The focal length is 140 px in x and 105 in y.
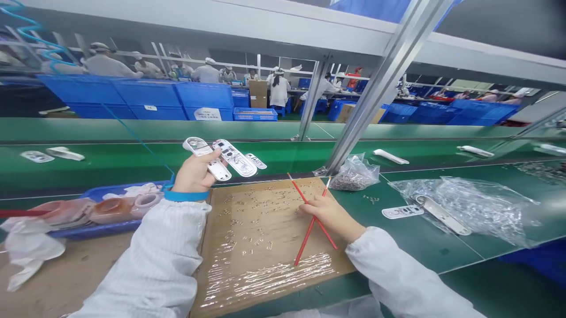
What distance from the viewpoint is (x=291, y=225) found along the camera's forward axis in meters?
0.346

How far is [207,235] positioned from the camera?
0.310 m

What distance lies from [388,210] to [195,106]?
2.125 m

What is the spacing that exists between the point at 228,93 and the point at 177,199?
1892mm

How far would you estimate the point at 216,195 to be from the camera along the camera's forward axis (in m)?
0.402

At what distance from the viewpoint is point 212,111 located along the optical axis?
1720 mm

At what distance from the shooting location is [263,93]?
9.031ft

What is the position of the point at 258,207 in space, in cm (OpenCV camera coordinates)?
(-7.0, 18.2, 38.2)

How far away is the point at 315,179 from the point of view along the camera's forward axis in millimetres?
505

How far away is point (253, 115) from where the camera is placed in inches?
74.47

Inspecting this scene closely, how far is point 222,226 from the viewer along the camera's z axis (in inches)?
12.90

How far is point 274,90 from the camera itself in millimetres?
3237

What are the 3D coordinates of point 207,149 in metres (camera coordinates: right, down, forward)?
(-0.165, -0.025, 0.297)

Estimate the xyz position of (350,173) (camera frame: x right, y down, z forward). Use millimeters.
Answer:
(216, 66, 445)
